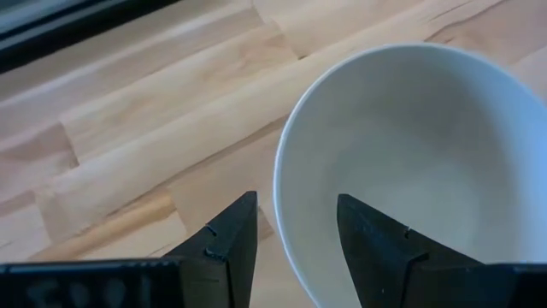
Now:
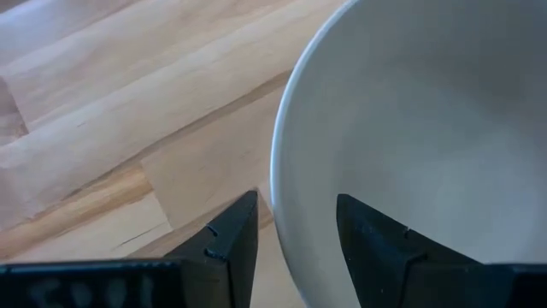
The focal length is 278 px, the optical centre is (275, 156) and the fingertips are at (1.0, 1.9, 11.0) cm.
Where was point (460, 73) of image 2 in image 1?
[410, 119]
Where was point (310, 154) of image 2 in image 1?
[302, 178]
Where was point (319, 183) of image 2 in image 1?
[309, 200]
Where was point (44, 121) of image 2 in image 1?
[92, 155]
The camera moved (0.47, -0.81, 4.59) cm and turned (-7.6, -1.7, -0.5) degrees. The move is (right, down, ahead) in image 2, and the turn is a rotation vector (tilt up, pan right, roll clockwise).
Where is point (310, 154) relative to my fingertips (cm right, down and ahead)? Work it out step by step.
Same point in image 1: (302, 178)
Lens distortion: small
With the camera's turn undone = (302, 178) rotated by (7.6, 1.7, 0.5) degrees = (310, 141)
Disparity in y = 141 - 154 = -13 px
Pixels from centre = 141 - 156 = -15 px
Depth = (focal length * move down - pixels from centre * move ahead) / disparity = (278 * (-0.81) - (-15) * 4.59) / (-13) = (-225.18 - (-68.85)) / (-13) = -156.33 / (-13) = 12.0 cm
Right of the camera = (x - centre x) * depth / focal length = (310 - 275) * 12.0 / 278 = 1.5 cm
Down from the camera = (y - centre y) * depth / focal length = (154 - 156) * 12.0 / 278 = -0.1 cm
Offset = (right, down, depth) - fingertips = (1.5, -0.1, 12.0) - (1.0, 1.9, 11.0) = (0.5, -2.0, 1.0) cm
Would closing now pinch that exact spot? no
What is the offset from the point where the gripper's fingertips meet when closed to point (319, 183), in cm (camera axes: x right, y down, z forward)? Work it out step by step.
Same point in image 1: (309, 200)
Lens distortion: small
With the camera's turn undone = (309, 200) rotated by (7.6, 1.7, 0.5) degrees = (317, 163)
Disparity in y = 163 - 183 = -20 px
Pixels from centre = 163 - 156 = 7 px
Depth = (focal length * move down - pixels from centre * move ahead) / disparity = (278 * (-0.81) - 7 * 4.59) / (-20) = (-225.18 - 32.13) / (-20) = -257.31 / (-20) = 12.9 cm
Right of the camera = (x - centre x) * depth / focal length = (319 - 275) * 12.9 / 278 = 2.0 cm
Down from the camera = (y - centre y) * depth / focal length = (183 - 156) * 12.9 / 278 = 1.3 cm
Offset = (right, down, depth) - fingertips = (2.0, 1.3, 12.9) - (1.0, 1.9, 11.0) = (1.0, -0.6, 1.9) cm
Would closing now pinch that exact spot? no
